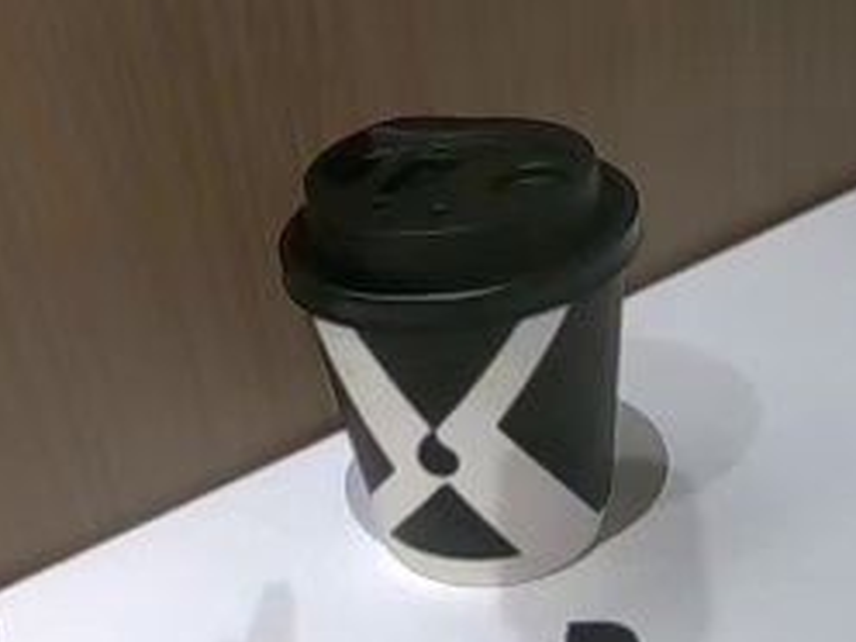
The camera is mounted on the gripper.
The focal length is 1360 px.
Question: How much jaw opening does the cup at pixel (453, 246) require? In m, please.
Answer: I'd estimate 0.070 m.

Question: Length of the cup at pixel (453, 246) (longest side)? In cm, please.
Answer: 12.0 cm or so.

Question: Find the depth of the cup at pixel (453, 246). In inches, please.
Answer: The cup at pixel (453, 246) sits about 12.0 in away.

